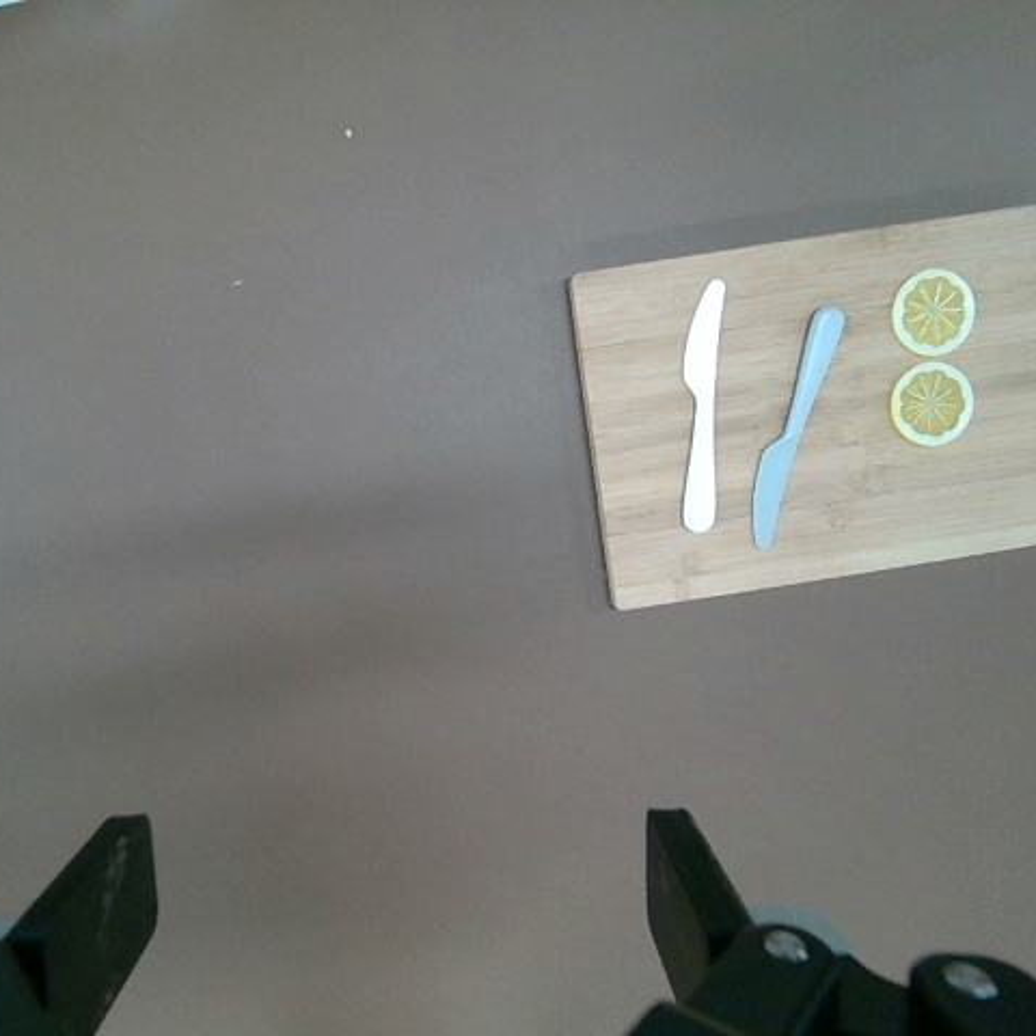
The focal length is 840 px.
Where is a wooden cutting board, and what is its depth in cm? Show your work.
Position in the image: (875, 501)
Edges: (802, 241), (851, 572)
Apparent size = √((851 - 802)² + (572 - 241)²) = 335 px
True size ≈ 23.5 cm
Depth = focal length · true size / apparent size = 840 · 23.5 / 335 = 58.9 cm
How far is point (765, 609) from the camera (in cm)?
61.1
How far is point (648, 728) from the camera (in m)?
0.620
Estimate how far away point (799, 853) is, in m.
0.633
